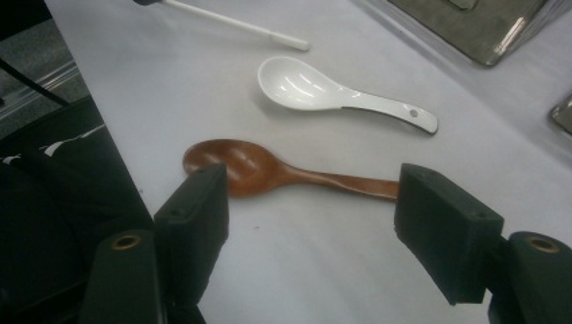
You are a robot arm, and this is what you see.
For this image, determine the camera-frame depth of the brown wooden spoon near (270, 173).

19.4 cm.

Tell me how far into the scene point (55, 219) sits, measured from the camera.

24.5 cm.

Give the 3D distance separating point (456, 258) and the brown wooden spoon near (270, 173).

13.4 cm.

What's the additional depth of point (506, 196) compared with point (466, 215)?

11.9 cm.

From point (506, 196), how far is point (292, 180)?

13.8 cm.

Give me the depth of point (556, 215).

18.0 cm.

